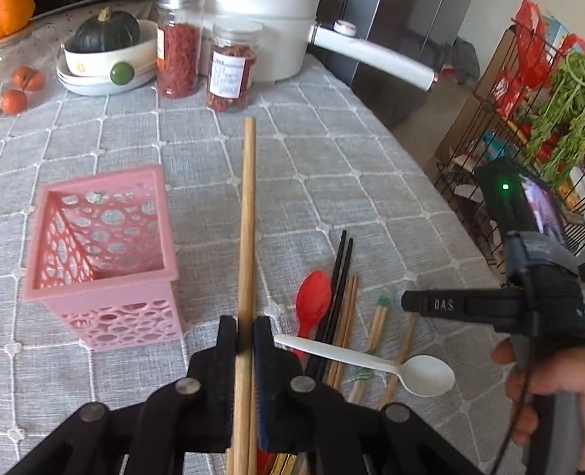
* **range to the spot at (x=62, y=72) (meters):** 0.292
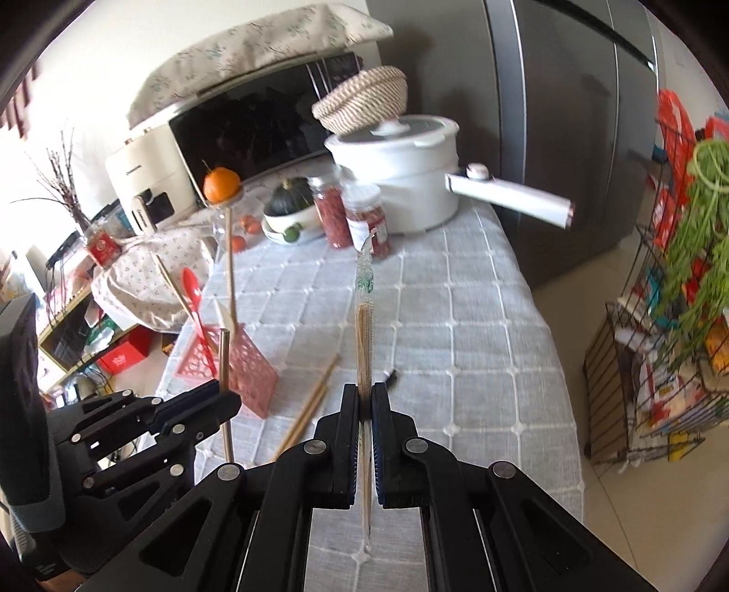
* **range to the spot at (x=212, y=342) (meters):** 0.297
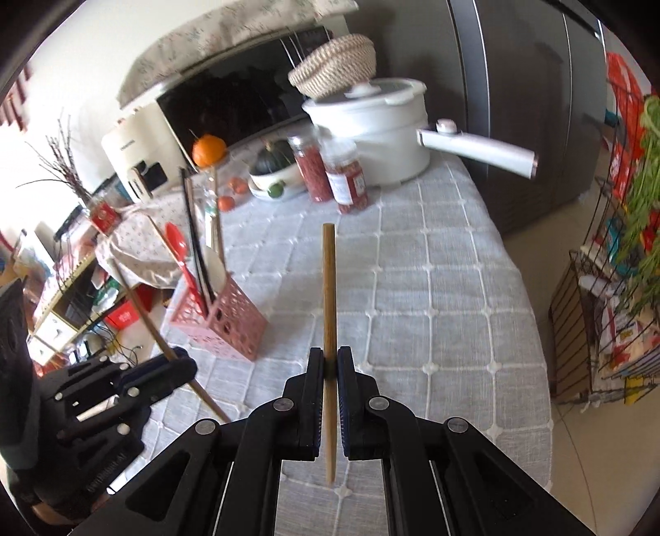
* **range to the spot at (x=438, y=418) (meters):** 0.211
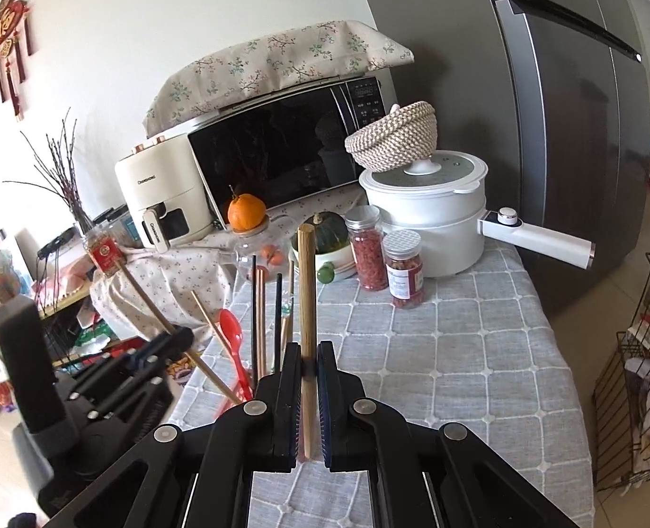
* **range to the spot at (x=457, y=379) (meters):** 0.333
